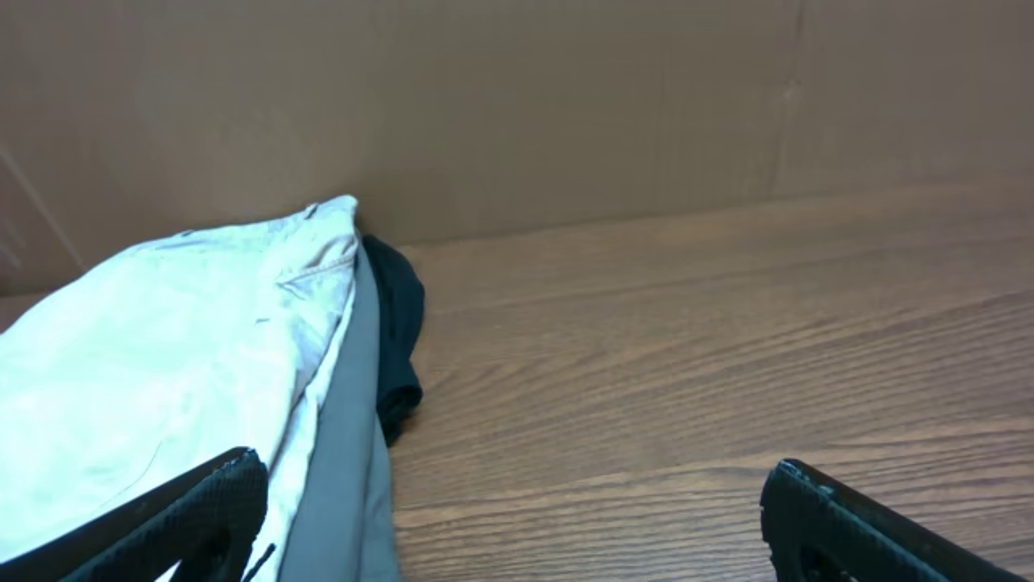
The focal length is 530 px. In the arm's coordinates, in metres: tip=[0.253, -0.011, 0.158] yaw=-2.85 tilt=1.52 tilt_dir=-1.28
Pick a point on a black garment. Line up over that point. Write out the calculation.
Black garment: pixel (399, 288)
Spot straight below the gripper: below the image
Gap right in the image ≈ -0.115 m
Gap up in the image ≈ 0.343 m
Image right, in the arm's axes = (cos(yaw), sin(yaw)) = (cos(-2.85), sin(-2.85)) = (-0.958, -0.287)
Image up, in the arm's axes = (-sin(yaw), cos(yaw)) = (0.287, -0.958)
Move = gap right · image right + gap up · image up = -0.115 · (-0.958, -0.287) + 0.343 · (0.287, -0.958) = (0.209, -0.296) m
Target = tip + move = (0.253, -0.011) + (0.209, -0.296) = (0.462, -0.307) m
Distance to move = √(0.209² + (-0.296)²) = 0.362 m
Lined up before the move (within 0.02 m)? 0.362 ≥ 0.02, so no
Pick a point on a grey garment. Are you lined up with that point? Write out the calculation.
Grey garment: pixel (340, 548)
Spot straight below the gripper: below the image
Gap right in the image ≈ -0.094 m
Gap up in the image ≈ 0.088 m
Image right, in the arm's axes = (cos(yaw), sin(yaw)) = (cos(-2.85), sin(-2.85)) = (-0.958, -0.287)
Image up, in the arm's axes = (-sin(yaw), cos(yaw)) = (0.287, -0.958)
Move = gap right · image right + gap up · image up = -0.094 · (-0.958, -0.287) + 0.088 · (0.287, -0.958) = (0.115, -0.057) m
Target = tip + move = (0.253, -0.011) + (0.115, -0.057) = (0.368, -0.068) m
Distance to move = √(0.115² + (-0.057)²) = 0.128 m
Lined up (within 0.02 m)? 0.128 ≥ 0.02, so no
